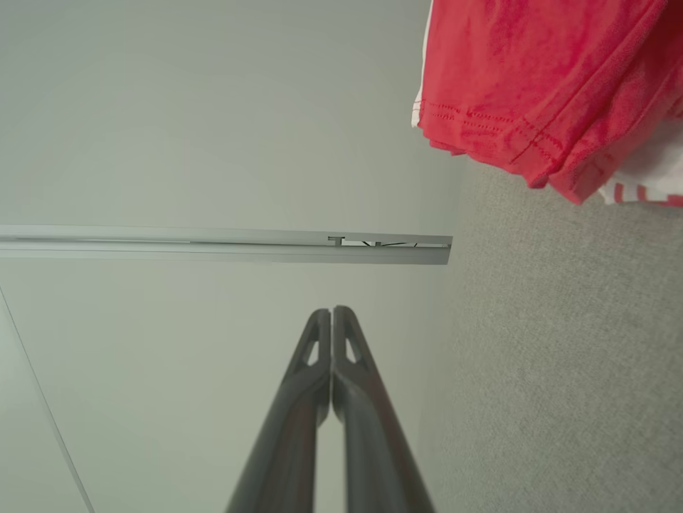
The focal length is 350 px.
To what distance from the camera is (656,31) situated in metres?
0.129

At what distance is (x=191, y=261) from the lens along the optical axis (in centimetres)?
73.9

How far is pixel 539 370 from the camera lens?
223mm

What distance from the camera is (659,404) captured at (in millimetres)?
142

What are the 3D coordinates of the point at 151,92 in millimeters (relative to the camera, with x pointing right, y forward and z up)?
(-344, 637, 294)

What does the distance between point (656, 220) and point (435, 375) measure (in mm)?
339

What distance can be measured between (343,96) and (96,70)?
44.2cm

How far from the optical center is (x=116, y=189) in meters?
0.688

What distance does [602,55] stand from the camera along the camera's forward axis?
0.131m

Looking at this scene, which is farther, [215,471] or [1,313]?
[215,471]

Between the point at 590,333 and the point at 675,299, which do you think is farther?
the point at 590,333

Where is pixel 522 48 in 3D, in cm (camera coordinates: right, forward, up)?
(7.9, 16.2, 9.0)

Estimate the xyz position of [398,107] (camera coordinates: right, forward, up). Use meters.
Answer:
(0.100, 0.661, 0.267)

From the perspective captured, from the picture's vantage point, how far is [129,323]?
776 mm

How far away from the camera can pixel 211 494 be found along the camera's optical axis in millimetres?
952

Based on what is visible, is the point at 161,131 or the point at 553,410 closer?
the point at 553,410

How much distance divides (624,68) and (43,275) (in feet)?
3.189

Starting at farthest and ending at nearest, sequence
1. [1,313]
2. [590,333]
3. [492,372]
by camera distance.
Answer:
[1,313]
[492,372]
[590,333]

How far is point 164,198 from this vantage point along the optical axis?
69.8 centimetres

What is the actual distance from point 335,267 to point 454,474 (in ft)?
1.559

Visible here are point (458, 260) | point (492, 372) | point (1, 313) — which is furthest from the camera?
point (1, 313)

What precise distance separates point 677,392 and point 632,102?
0.113 metres

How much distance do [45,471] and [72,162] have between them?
874 millimetres
